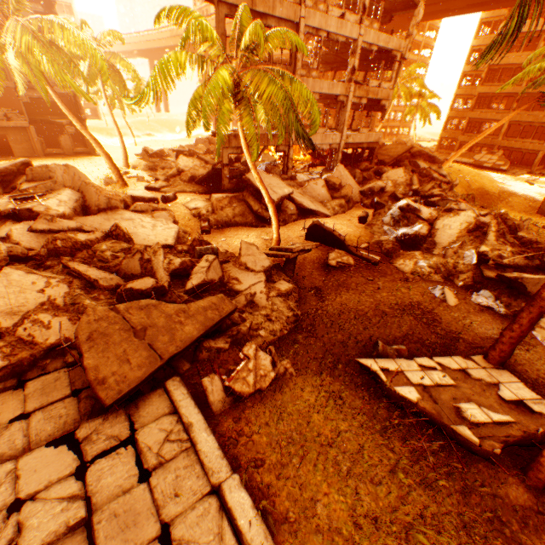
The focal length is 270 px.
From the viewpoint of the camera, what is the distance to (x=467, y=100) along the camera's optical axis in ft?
151

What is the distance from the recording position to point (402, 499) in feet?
15.2

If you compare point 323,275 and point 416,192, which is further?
point 416,192

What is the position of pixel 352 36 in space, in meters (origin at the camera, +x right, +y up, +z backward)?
(5.02, 14.76, -17.02)

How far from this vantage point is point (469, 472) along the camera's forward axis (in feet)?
17.1

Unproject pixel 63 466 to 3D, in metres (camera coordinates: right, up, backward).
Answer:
(-3.56, -3.30, -4.64)

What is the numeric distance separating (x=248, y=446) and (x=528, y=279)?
34.8 feet

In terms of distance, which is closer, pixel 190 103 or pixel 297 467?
pixel 297 467

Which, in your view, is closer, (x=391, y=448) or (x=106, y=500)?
(x=106, y=500)

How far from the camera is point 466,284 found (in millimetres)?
10945

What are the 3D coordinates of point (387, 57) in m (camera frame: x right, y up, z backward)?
(8.99, 16.76, -21.23)

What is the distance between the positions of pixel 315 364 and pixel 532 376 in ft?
19.6

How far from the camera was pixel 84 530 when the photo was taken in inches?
157

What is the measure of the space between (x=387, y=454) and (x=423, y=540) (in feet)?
4.41

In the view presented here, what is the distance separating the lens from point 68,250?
8.78 meters

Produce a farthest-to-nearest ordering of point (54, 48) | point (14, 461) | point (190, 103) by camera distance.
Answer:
point (54, 48)
point (190, 103)
point (14, 461)

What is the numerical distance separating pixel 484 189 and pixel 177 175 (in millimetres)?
29692

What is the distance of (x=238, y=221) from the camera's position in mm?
15375

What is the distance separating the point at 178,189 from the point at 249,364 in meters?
15.5

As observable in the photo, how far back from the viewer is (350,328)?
9.00 m

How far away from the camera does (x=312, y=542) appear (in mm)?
4109

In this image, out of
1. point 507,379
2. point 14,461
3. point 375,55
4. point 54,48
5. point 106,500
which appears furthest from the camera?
point 375,55

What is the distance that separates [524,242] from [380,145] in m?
22.0
